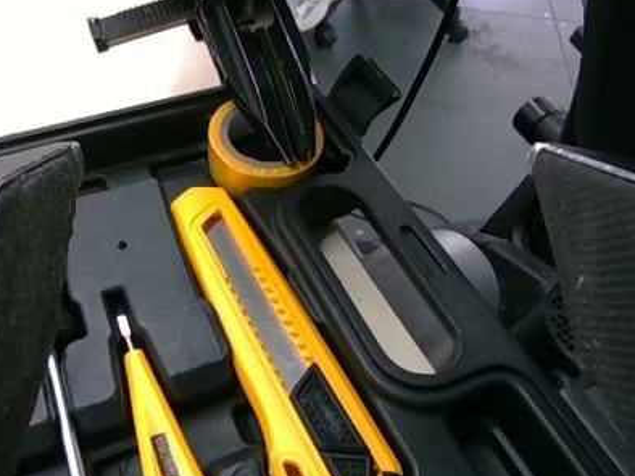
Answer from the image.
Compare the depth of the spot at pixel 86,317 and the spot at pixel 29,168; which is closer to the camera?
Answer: the spot at pixel 29,168
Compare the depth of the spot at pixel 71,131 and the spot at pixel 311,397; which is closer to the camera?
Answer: the spot at pixel 311,397
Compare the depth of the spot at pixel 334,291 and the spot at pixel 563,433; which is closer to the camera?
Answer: the spot at pixel 563,433
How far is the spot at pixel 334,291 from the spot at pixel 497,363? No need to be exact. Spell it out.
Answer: six centimetres
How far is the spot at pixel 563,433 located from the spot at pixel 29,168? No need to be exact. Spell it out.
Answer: seventeen centimetres
